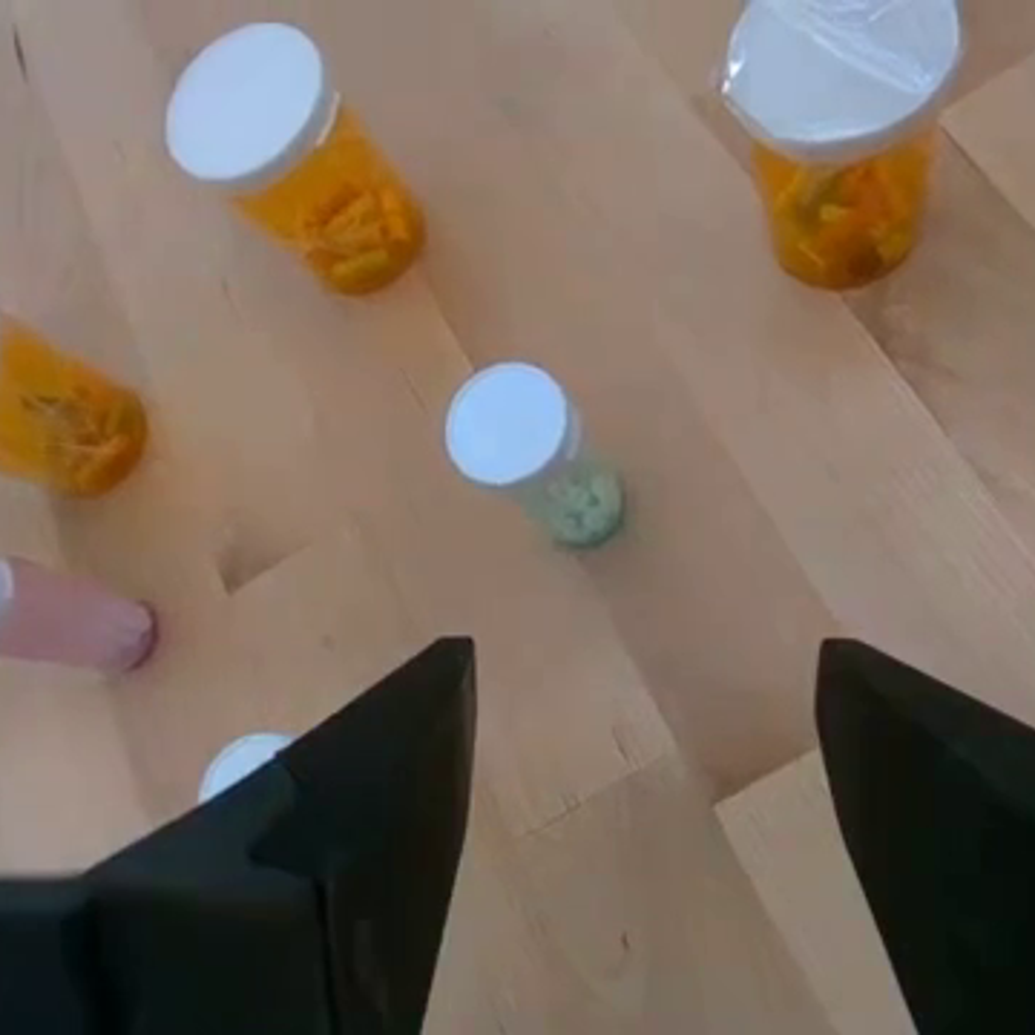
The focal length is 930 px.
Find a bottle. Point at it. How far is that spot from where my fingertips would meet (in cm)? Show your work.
Where the fingertips would meet: at (652, 672), depth ≈ 10.9 cm
Bottle: at (518, 449), depth ≈ 18.6 cm
Ahead = object depth − fingertip depth = 18.6 − 10.9 = 7.7 cm
Right of the fingertips ≈ -1.9 cm
Down from the fingertips ≈ -3.1 cm
Straight-line distance = √(ahead² + right² + down²) = √(7.7² + (-1.9)² + (-3.1)²) = 8.5 cm
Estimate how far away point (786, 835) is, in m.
0.211
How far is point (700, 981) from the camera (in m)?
0.208
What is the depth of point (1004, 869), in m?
0.068
